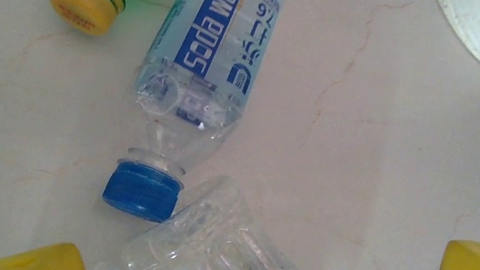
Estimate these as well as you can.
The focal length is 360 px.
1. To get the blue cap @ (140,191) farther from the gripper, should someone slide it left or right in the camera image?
Left.
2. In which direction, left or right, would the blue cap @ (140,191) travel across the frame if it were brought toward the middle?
Right.
